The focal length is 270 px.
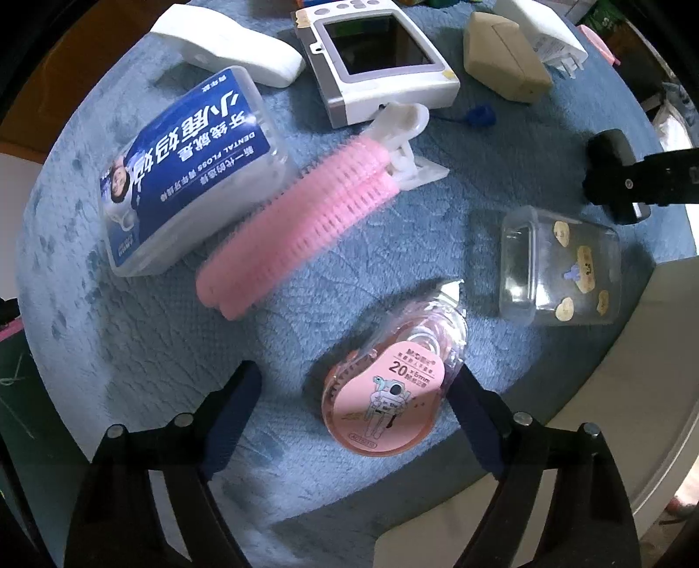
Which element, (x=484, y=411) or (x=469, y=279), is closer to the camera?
(x=484, y=411)

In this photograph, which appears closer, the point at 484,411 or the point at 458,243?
the point at 484,411

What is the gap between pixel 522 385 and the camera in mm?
99

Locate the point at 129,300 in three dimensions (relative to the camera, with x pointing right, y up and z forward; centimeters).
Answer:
(-9.9, -0.4, 9.2)

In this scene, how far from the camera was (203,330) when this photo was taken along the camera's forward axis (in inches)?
3.69

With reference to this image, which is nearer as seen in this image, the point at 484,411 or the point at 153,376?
the point at 484,411

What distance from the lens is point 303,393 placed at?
9.6 centimetres

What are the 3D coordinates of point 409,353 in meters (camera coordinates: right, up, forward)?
(0.019, -0.019, 0.079)

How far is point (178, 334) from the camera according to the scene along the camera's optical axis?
3.68 inches

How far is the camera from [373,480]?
0.10 metres

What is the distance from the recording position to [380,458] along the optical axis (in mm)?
98

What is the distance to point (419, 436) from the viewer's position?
0.08m

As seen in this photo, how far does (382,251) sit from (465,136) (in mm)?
65

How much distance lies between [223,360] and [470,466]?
12.4cm

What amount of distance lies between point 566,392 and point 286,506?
15.8 cm

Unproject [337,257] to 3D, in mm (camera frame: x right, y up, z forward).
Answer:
(-4, 12, 94)

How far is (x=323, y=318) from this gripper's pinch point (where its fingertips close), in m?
0.04

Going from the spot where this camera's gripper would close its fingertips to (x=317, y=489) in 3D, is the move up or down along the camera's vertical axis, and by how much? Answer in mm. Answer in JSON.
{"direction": "down", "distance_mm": 58}

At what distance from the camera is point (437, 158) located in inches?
3.68

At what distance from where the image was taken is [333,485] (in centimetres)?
9.9

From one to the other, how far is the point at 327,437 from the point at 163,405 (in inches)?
3.09

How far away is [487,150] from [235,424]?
148 mm

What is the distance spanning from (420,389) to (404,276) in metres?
0.04

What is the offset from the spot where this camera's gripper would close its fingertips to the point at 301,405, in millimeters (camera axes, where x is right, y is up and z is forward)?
(-18, -10, -34)

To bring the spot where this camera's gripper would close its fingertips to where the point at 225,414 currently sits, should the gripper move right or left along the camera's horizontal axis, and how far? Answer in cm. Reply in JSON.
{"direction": "left", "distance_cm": 3.9}
